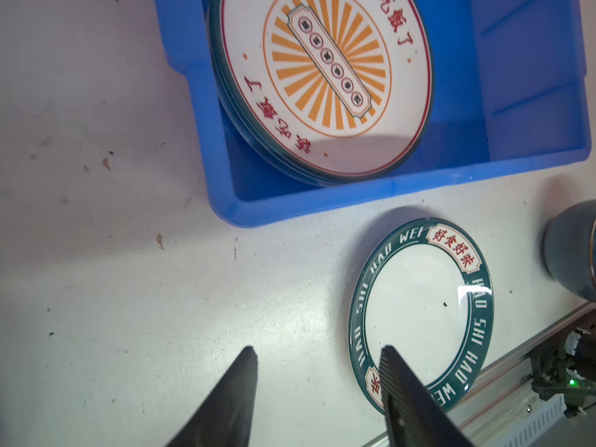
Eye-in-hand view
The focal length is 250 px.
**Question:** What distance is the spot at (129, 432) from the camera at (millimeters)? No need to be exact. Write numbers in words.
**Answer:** One hundred ninety-eight millimetres

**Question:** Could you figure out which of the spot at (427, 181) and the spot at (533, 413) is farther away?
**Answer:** The spot at (533, 413)

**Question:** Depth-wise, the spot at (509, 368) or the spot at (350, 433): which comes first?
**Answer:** The spot at (350, 433)

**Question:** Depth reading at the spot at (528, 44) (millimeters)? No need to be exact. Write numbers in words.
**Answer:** Two hundred fifty-five millimetres

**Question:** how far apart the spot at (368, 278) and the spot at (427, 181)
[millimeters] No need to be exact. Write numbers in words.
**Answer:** One hundred eleven millimetres

